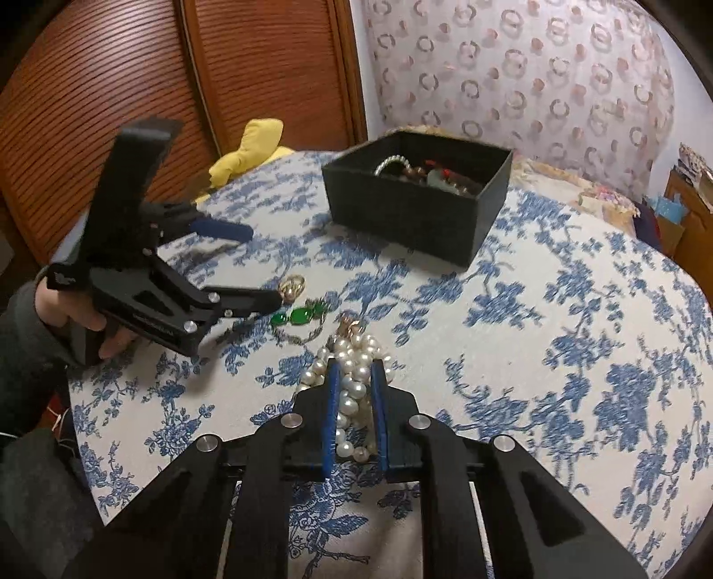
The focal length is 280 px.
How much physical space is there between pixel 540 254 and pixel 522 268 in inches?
1.15

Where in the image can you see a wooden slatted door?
(133, 67)

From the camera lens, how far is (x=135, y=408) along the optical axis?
0.453 ft

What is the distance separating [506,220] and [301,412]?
23.1cm

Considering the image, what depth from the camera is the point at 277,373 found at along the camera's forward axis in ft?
0.489

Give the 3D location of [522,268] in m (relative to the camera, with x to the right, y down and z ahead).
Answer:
(0.124, -0.023, 0.175)

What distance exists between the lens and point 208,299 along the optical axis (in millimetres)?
137

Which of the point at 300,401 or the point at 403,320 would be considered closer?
the point at 300,401

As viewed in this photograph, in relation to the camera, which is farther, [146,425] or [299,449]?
[146,425]

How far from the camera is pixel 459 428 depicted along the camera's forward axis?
114 mm

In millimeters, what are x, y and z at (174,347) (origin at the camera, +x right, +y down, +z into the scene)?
(-93, 24, 119)

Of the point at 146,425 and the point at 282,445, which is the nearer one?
the point at 282,445

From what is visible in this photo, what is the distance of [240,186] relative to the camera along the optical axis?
14.06 inches

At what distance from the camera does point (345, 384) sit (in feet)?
0.397

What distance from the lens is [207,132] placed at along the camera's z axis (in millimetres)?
689

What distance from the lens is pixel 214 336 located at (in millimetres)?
174

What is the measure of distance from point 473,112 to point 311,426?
2162mm

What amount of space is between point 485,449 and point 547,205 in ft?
0.874
